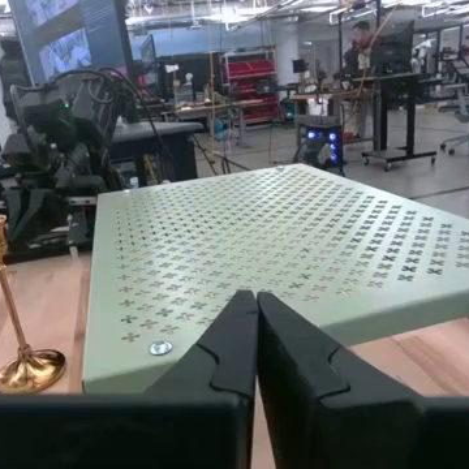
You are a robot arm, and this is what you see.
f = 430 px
Suppose two grippers wait at opposite side edges of the image. Which one, left or right, has the longer reach to the shiny gold holder at x=30, y=373?
Options: left | right
right
Does the left half of the photo contain more or less of the shiny gold holder at x=30, y=373 than the right half?
Options: less | more
more
